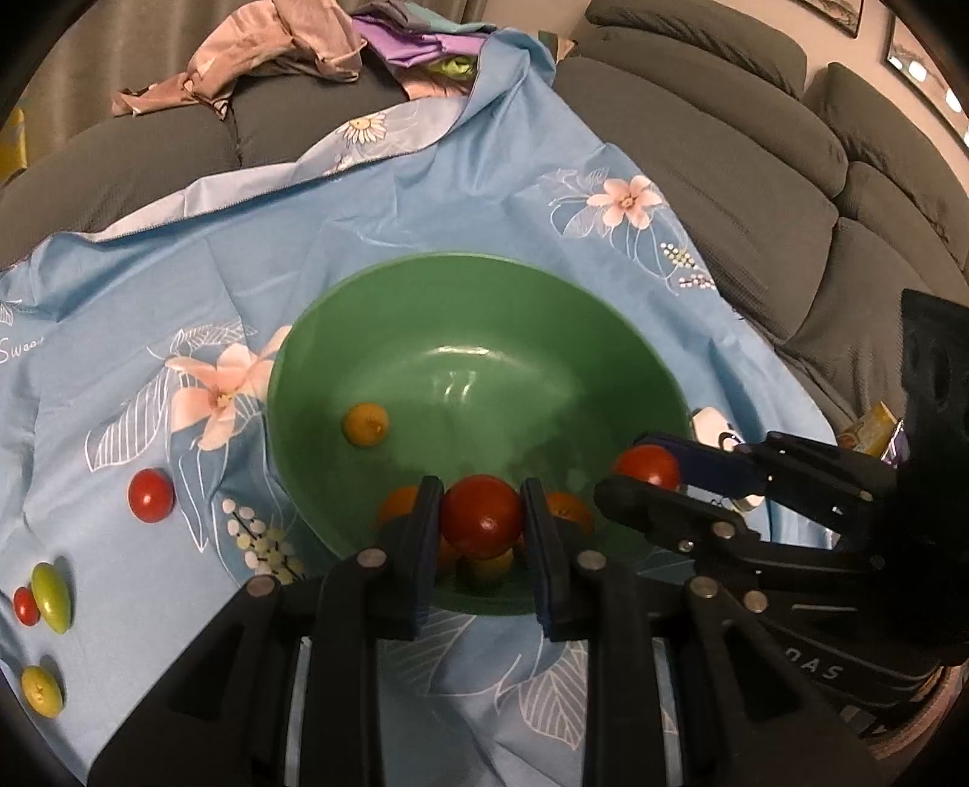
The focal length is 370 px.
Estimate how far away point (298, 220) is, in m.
0.35
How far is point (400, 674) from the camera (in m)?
0.14
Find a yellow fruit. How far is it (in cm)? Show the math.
Position in the image: (364, 422)
Edge pixels: (341, 424), (389, 424)
Size in the image = 389 - 341 = 48 px
Actual size ≈ 2.8 cm
Distance = focal length · actual size / size in the image = 370 · 2.8 / 48 = 21.6 cm
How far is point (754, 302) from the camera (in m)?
0.50
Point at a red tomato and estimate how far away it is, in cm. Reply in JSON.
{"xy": [479, 509], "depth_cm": 10.2}
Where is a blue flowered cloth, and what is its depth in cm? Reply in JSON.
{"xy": [237, 244], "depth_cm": 31.1}
